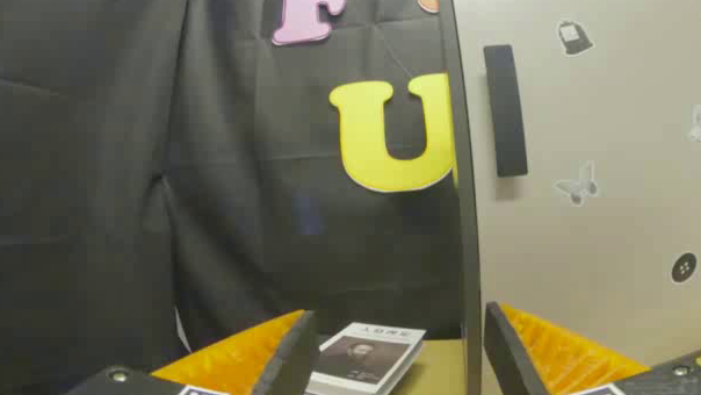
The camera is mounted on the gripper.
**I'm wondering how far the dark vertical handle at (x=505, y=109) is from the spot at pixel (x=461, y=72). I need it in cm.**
8.3

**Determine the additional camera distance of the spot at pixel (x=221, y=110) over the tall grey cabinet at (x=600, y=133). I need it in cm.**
68.2

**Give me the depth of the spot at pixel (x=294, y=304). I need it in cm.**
100.7

